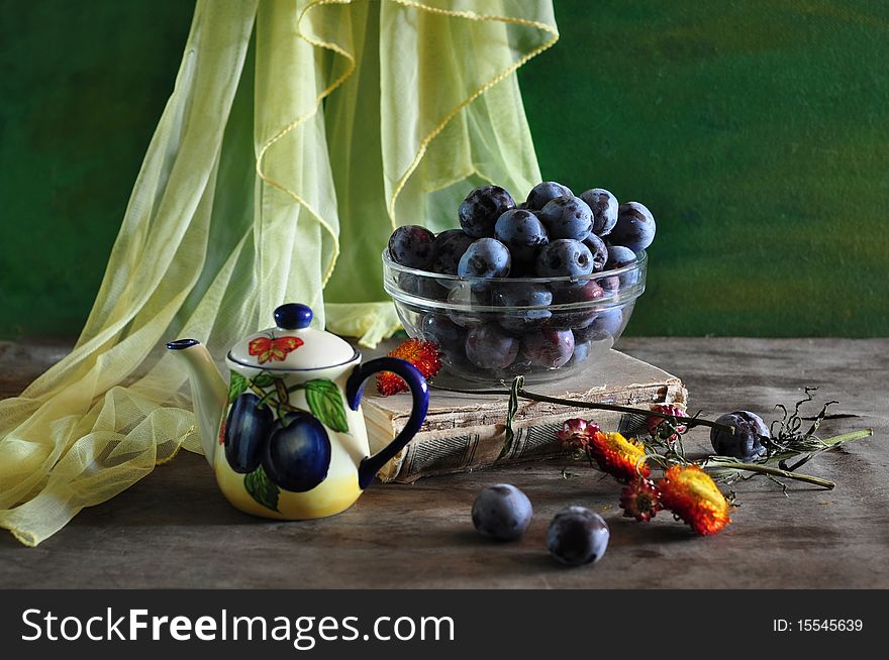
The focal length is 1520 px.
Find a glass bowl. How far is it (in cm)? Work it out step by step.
Position in the image: (516, 319)
Endpoints: (399, 317), (627, 319)
Span in the image = sqrt((627 - 399)^2 + (319 - 317)^2) = 228 px
Real span: about 14.0 cm
Depth = focal length * real span / span in the image = 1520 * 14.0 / 228 = 93.3 cm
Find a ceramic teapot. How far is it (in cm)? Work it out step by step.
Position in the image: (292, 417)
Endpoints: (167, 346), (395, 453)
Span in the image = sqrt((395 - 167)^2 + (453 - 346)^2) = 252 px
Real span: about 13.9 cm
Depth = focal length * real span / span in the image = 1520 * 13.9 / 252 = 83.8 cm
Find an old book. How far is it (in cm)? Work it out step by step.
Position in the image: (486, 417)
Endpoints: (371, 447), (680, 380)
Span in the image = sqrt((680 - 371)^2 + (447 - 380)^2) = 316 px
Real span: about 19.4 cm
Depth = focal length * real span / span in the image = 1520 * 19.4 / 316 = 93.3 cm
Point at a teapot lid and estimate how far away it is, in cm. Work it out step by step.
Position in the image: (292, 344)
Endpoints: (228, 351), (348, 342)
Span in the image = sqrt((348 - 228)^2 + (351 - 342)^2) = 120 px
Real span: about 6.6 cm
Depth = focal length * real span / span in the image = 1520 * 6.6 / 120 = 83.6 cm
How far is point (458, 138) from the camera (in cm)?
117.3
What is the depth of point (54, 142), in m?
1.234
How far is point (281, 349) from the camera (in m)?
0.833
